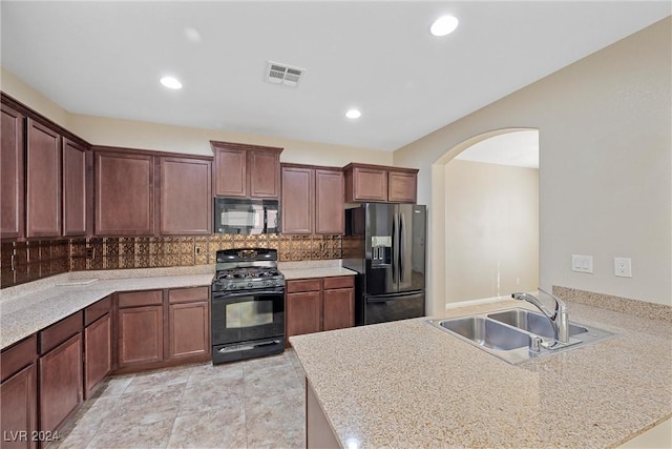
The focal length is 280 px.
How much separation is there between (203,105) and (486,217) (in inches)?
194

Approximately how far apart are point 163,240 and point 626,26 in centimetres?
443

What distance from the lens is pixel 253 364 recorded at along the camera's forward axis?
303 centimetres

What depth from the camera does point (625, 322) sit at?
1684 mm

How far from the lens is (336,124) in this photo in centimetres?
343

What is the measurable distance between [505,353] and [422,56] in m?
2.00

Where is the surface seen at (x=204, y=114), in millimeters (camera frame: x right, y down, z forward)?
(-1453, -1216, 3104)

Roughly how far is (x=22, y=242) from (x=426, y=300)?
4.05m

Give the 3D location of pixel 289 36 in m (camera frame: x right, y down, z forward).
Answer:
(-0.31, -1.24, 1.86)

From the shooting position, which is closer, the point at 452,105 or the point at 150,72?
the point at 150,72

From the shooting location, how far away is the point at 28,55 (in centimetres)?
205

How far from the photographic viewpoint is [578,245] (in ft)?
6.91

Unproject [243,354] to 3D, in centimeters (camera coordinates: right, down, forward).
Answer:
(-101, 141, 305)

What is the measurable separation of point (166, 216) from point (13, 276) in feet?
4.05

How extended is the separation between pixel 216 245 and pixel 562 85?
150 inches

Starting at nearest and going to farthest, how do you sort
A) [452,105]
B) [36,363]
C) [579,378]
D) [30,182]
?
1. [579,378]
2. [36,363]
3. [30,182]
4. [452,105]

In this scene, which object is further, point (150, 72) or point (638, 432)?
point (150, 72)

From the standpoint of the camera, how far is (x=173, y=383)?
104 inches

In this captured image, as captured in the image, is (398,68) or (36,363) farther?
(398,68)

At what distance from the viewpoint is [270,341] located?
3186mm

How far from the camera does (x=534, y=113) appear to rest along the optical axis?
95.1 inches

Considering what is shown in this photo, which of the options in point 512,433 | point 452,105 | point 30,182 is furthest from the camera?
point 452,105

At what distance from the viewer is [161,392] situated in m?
2.49
